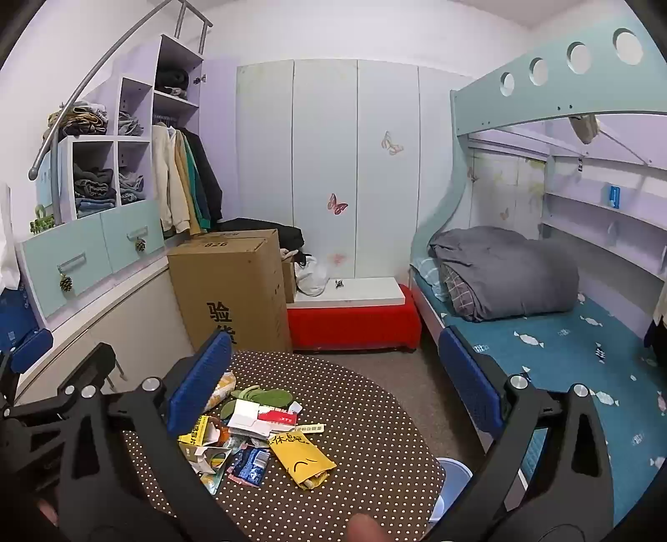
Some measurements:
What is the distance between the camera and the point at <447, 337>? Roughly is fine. About 4 inches.
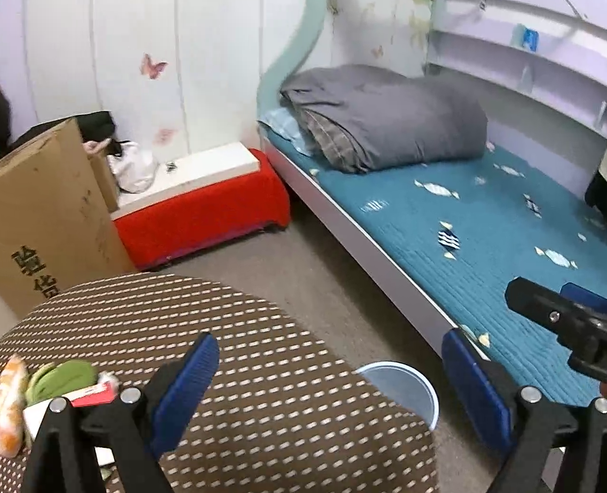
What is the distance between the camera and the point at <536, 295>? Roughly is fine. About 4 inches.
